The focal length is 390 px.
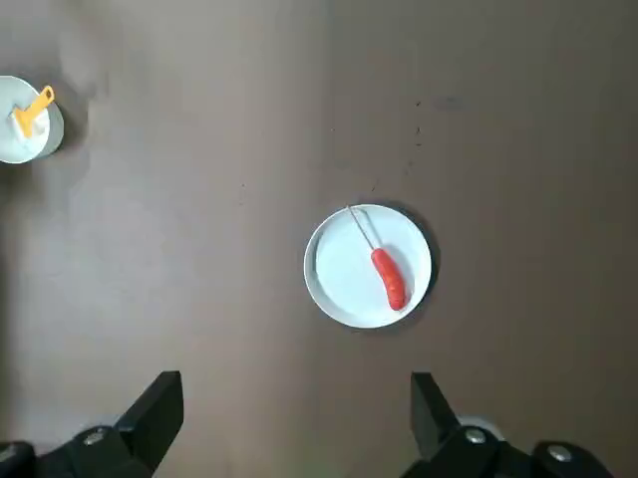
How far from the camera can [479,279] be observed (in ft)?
1.85

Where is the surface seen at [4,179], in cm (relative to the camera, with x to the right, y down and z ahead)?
(-49.7, -9.6, 60.2)

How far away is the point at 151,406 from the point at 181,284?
1.705ft

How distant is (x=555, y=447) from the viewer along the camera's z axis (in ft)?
0.30

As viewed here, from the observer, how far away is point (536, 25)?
1.653 feet

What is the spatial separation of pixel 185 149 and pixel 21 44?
0.939 feet

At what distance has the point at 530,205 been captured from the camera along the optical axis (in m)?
0.54

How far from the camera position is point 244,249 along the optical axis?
1.927ft

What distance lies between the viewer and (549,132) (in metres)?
0.52

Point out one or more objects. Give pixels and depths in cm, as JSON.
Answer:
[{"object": "sausage", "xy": [389, 279], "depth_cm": 54.9}]

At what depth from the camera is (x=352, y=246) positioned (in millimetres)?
568

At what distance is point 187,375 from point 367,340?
0.982ft

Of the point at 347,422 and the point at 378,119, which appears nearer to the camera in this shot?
the point at 378,119

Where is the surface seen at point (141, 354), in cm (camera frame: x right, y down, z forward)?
(-29.4, 18.6, 63.0)

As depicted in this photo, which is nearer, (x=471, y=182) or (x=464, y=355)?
(x=471, y=182)

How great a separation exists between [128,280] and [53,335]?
0.559ft

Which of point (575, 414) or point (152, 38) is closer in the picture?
point (152, 38)

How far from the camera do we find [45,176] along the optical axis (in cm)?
59.6
